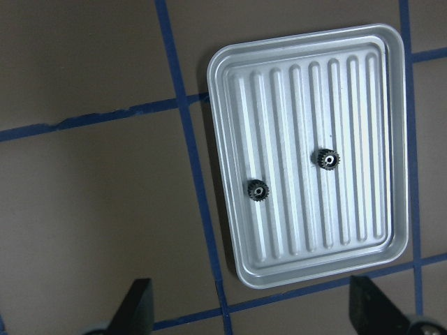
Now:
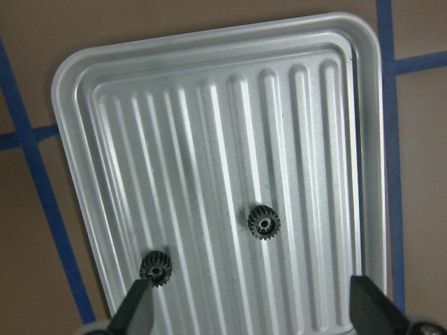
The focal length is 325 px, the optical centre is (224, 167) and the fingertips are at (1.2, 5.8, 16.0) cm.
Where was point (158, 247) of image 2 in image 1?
[258, 176]
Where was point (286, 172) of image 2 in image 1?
[342, 126]
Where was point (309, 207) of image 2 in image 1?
[356, 151]
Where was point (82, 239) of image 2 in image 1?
[209, 171]
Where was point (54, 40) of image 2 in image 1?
[206, 40]
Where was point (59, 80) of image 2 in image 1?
[211, 65]
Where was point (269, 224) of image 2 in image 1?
[332, 160]
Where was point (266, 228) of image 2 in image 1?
[330, 163]
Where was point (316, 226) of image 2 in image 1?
[361, 163]
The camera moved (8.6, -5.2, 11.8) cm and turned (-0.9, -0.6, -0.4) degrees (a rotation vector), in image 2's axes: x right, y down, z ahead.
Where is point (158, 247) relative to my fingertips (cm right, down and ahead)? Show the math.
Same point in image 1: (258, 176)
Lens distortion: small
Without the rotation = (258, 176) rotated by (0.9, 0.6, 0.4) degrees = (261, 171)
Parallax in x = 261 - 158 = 103 px
Pixels from centre = 261 - 224 = 37 px
Depth = (focal length * move right - pixels from centre * move ahead) / parallax = (325 * 8.6 - 37 * 11.8) / 103 = (2795 - 436.6) / 103 = 2358.4 / 103 = 22.9 cm
Right of the camera = (x - centre x) * depth / focal length = (158 - 224) * 22.9 / 325 = -4.7 cm
Down from the camera = (y - centre y) * depth / focal length = (247 - 167) * 22.9 / 325 = 5.6 cm
From the fingertips = (right, down, depth) - fingertips = (-4.7, 5.6, 22.9) - (1.2, 5.8, 16.0) = (-5.9, -0.2, 6.9) cm
Would closing now pinch that exact spot? no
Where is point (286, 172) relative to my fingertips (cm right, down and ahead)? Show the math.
Same point in image 1: (342, 126)
Lens distortion: small
Without the rotation = (342, 126) rotated by (0.9, 0.6, 0.4) degrees = (346, 121)
Parallax in x = 346 - 286 = 60 px
Pixels from centre = 346 - 224 = 122 px
Depth = (focal length * move right - pixels from centre * move ahead) / parallax = (325 * 8.6 - 122 * 11.8) / 60 = (2795 - 1439.6) / 60 = 1355.4 / 60 = 22.6 cm
Right of the camera = (x - centre x) * depth / focal length = (286 - 224) * 22.6 / 325 = 4.3 cm
Down from the camera = (y - centre y) * depth / focal length = (172 - 167) * 22.6 / 325 = 0.3 cm
From the fingertips = (right, down, depth) - fingertips = (4.3, 0.3, 22.6) - (1.2, 5.8, 16.0) = (3.1, -5.5, 6.6) cm
Would closing now pinch that exact spot? no
